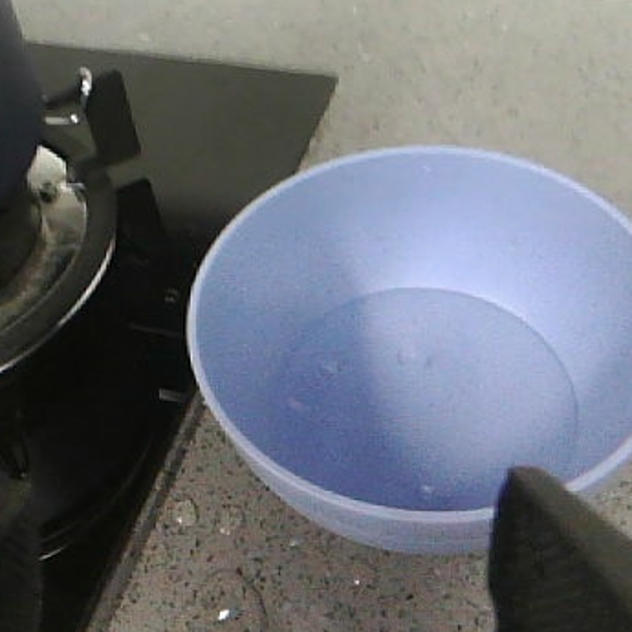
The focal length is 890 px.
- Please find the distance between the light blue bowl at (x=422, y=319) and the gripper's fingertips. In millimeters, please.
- 238 mm
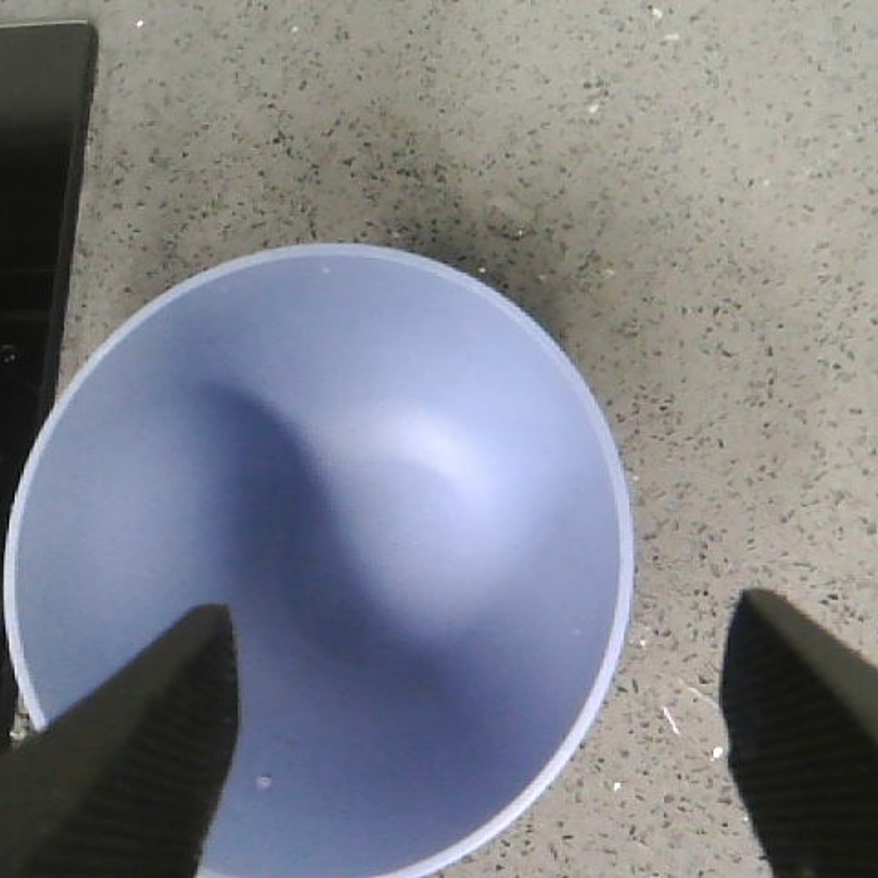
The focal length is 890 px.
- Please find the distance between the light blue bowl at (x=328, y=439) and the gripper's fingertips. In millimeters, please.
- 171 mm
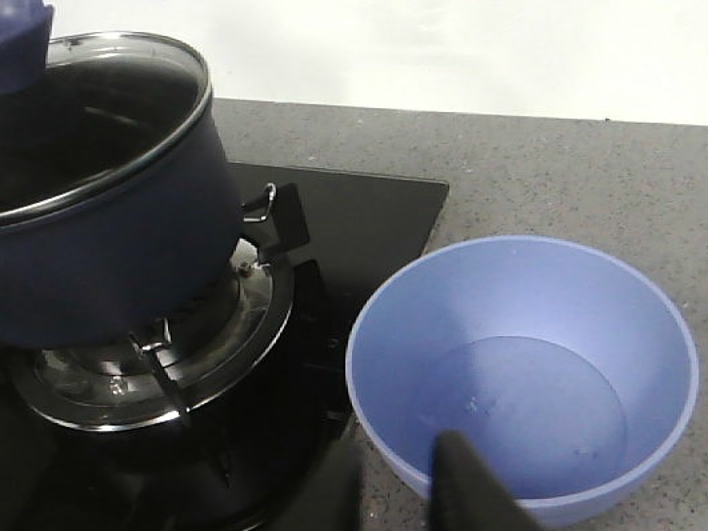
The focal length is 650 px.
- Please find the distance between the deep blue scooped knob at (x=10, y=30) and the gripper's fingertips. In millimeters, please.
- 282 mm
